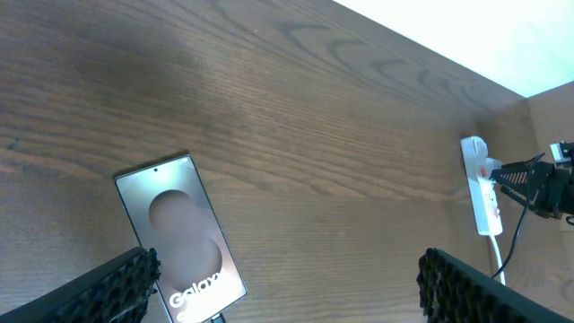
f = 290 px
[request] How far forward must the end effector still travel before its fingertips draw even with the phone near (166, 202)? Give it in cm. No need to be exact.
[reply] ~17cm
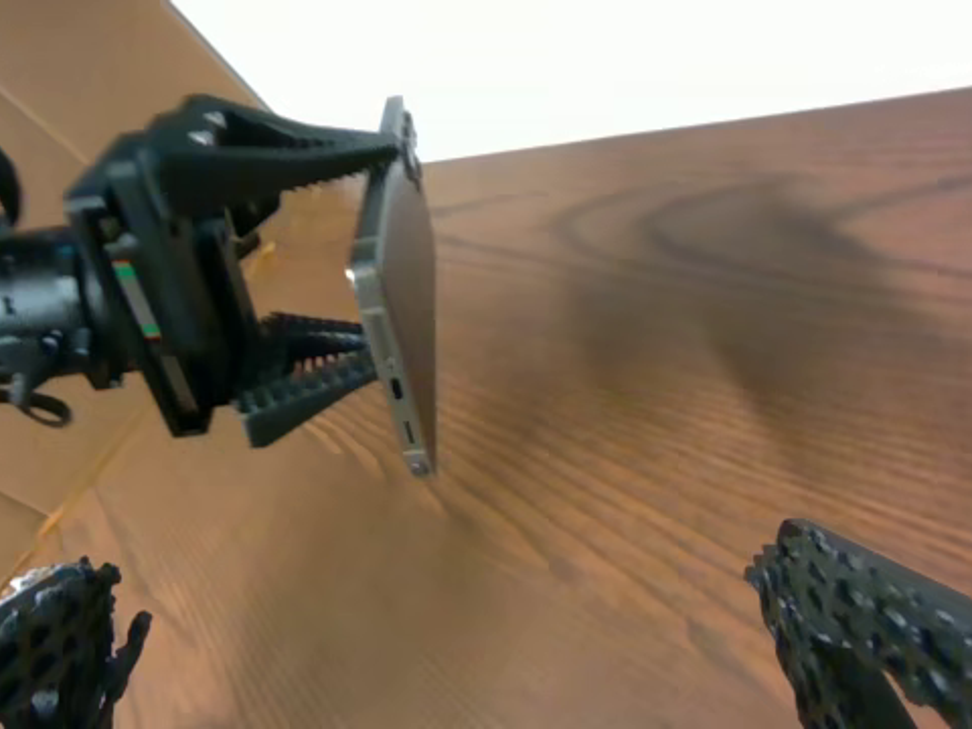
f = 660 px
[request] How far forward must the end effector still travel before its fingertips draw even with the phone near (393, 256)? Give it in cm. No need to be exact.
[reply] ~11cm
